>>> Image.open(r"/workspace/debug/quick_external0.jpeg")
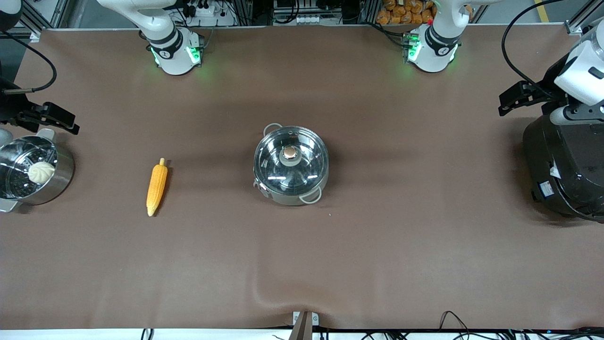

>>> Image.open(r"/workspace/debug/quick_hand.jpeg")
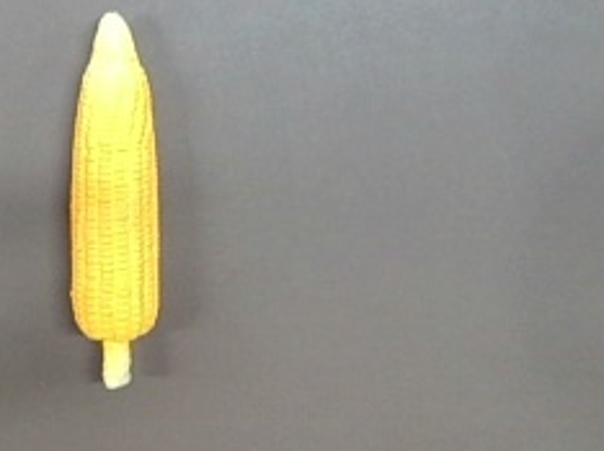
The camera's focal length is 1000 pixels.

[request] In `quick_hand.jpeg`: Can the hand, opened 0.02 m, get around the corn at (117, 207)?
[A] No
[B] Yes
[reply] A
